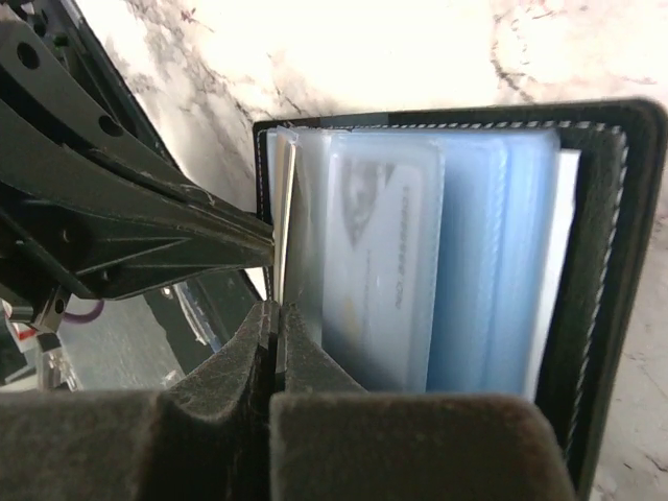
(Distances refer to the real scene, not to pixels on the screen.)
> Compute the norm of the vector from the spot at pixel (7, 133) to the spot at pixel (622, 77). Reply in plain English.
Around 15.7 centimetres, point to point.
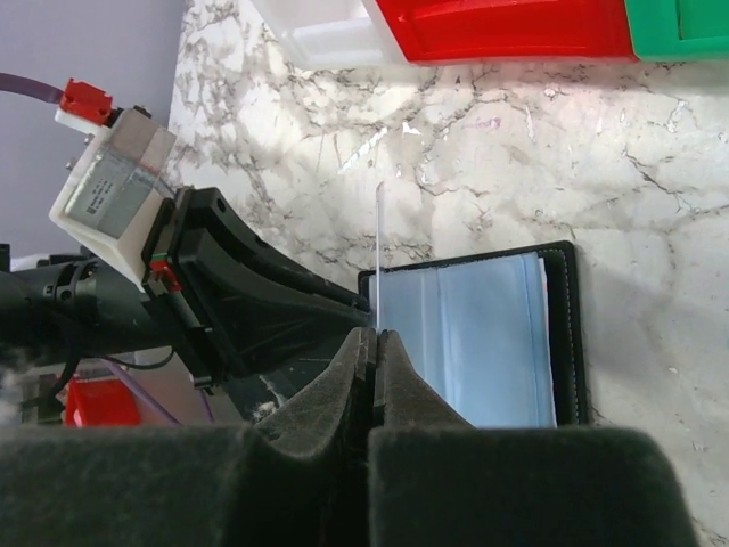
> Compute the norm of the vector from the spot at pixel (42, 130) to the spot at pixel (409, 221). Reply in plain English.
Around 57.6 centimetres, point to point.
